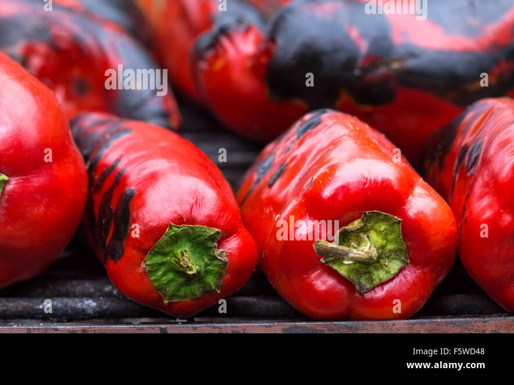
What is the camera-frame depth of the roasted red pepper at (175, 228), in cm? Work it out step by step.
Opposite edges: (87, 113), (195, 315)
Real size parallel to the image plane ≈ 7.1 cm
Size in pixels = √((195 − 87)² + (315 − 113)²) = 229 px
Focal length ≈ 3290 px
Distance = focal length × real size / size in pixels = 3290 × 7.1 / 229 = 102.0 cm
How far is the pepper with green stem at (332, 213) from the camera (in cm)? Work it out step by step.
Opposite edges: (270, 143), (419, 310)
Real size parallel to the image plane ≈ 6.9 cm
Size in pixels = √((419 − 270)² + (310 − 143)²) = 224 px
Distance = focal length × real size / size in pixels = 3290 × 6.9 / 224 = 101.3 cm
